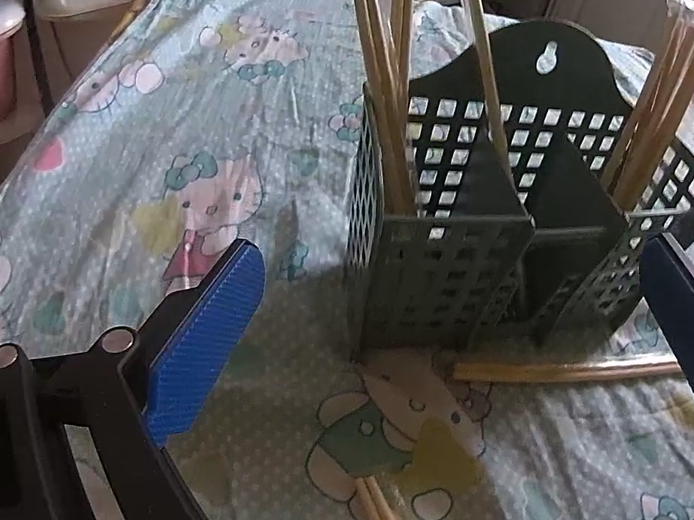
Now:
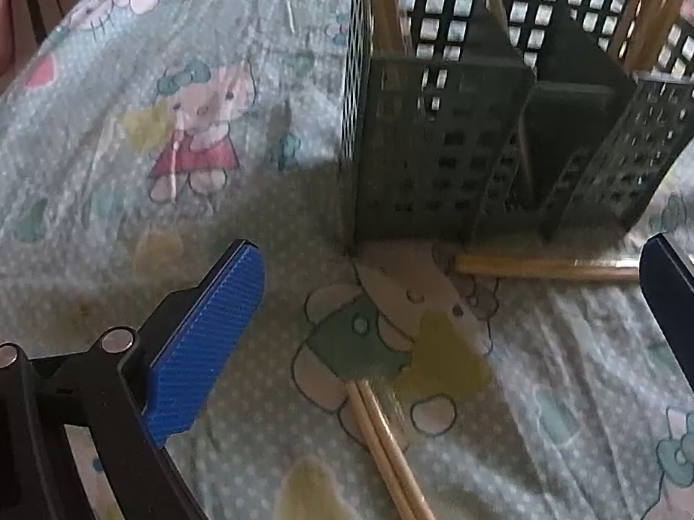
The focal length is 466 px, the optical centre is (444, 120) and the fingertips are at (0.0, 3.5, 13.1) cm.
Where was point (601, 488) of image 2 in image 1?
out of view
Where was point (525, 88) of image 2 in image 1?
[523, 238]
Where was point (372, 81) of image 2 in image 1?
[384, 234]
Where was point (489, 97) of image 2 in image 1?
[490, 244]
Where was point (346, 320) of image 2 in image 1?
[354, 423]
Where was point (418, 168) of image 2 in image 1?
[422, 297]
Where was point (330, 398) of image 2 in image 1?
[340, 491]
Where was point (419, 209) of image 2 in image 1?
[421, 326]
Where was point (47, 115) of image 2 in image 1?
[57, 201]
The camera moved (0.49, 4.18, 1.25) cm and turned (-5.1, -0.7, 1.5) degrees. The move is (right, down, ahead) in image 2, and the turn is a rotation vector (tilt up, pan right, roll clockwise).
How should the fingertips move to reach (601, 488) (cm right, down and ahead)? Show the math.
Match in image 1: out of view, so can't triangulate
Estimated depth ≈ 14.1 cm
Right of the camera ≈ 6.6 cm
Down from the camera ≈ 15.4 cm
Offset = (right, down, depth) − fingertips = (6.6, 15.4, 14.1) − (0.0, 3.5, 13.1) = (6.6, 11.9, 1.0) cm
Between the fingers? no
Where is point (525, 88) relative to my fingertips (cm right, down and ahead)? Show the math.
Match in image 1: (523, 238)
Lens distortion: small
With the camera's turn undone = (523, 238) rotated by (5.1, 0.7, -1.5) degrees = (530, 193)
Shift in y = 193 − 88 = 105 px
Pixels from centre = 193 − 120 = 73 px
Depth = (focal length × move down − pixels from centre × move ahead) / shift = (466 × 4.18 − 73 × 1.25) / 105 = (1947.88 − 91.25) / 105 = 1856.63 / 105 = 17.7 cm
Right of the camera = (x − centre x) × depth / focal length = (525 − 444) × 17.7 / 466 = 3.1 cm
Down from the camera = (y − centre y) × depth / focal length = (88 − 120) × 17.7 / 466 = -1.2 cm
Offset = (right, down, depth) − fingertips = (3.1, -1.2, 17.7) − (0.0, 3.5, 13.1) = (3.1, -4.7, 4.6) cm
Between the fingers? no
